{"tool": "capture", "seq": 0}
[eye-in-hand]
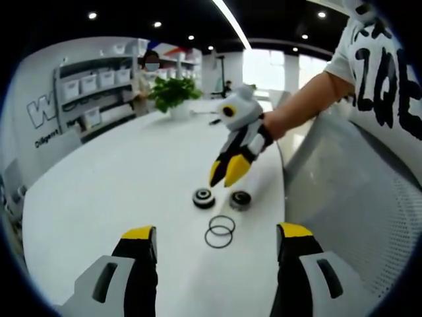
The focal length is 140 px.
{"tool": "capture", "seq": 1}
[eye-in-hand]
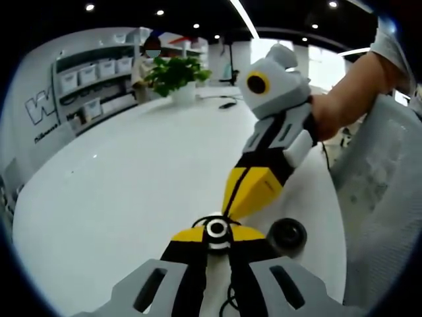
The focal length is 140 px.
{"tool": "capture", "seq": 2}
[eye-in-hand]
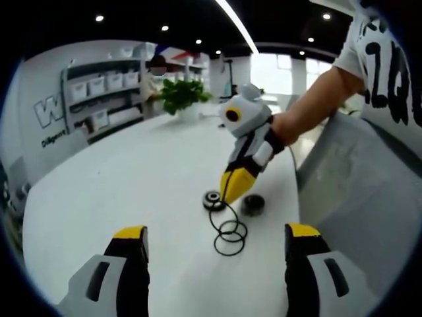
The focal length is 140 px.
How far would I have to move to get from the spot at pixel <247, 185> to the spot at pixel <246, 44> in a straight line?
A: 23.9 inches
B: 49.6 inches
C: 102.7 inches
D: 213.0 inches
D
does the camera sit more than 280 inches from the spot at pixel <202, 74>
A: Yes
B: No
B
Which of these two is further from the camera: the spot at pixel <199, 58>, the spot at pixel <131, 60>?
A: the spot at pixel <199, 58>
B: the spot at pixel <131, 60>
A
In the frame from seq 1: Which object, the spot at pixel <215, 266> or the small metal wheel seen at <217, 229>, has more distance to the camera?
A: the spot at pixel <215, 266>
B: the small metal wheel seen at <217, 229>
B
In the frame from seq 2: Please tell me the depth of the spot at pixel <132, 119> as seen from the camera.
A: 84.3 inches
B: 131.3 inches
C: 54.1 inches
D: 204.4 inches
A
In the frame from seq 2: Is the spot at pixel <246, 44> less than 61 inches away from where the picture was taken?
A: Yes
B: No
B
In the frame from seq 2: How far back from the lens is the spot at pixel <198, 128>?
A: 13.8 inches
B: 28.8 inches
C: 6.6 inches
B
